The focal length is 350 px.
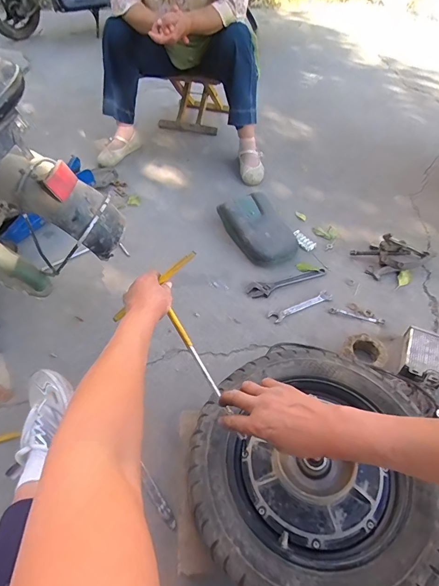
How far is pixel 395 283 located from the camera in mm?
1015

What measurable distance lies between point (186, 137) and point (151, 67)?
0.339 metres

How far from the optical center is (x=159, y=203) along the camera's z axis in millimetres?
1250

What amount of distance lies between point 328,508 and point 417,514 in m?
0.117

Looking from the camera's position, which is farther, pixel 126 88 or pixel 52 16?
pixel 52 16

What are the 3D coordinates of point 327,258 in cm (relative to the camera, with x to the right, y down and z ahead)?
(33.3, -10.8, 108.5)

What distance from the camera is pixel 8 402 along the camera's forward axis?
0.781 meters

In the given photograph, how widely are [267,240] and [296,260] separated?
0.106m

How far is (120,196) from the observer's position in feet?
4.148

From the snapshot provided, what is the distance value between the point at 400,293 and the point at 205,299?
0.544m

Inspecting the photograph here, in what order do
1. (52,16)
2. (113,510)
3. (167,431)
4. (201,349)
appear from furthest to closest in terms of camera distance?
1. (52,16)
2. (201,349)
3. (167,431)
4. (113,510)

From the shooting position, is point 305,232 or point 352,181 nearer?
point 305,232

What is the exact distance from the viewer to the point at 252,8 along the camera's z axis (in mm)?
2324

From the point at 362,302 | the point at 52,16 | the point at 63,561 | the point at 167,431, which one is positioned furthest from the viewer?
the point at 52,16

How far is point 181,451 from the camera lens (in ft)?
2.262

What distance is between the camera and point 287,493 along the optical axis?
52.6 centimetres

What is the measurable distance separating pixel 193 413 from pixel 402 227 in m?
0.966

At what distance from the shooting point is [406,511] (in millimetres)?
488

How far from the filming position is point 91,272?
103.4cm

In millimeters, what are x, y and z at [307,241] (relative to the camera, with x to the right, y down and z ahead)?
(278, -163, 1110)

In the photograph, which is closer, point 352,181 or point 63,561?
point 63,561

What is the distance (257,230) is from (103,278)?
1.570 ft

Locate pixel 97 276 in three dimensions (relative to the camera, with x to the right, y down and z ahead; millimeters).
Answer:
(-356, -49, 1027)
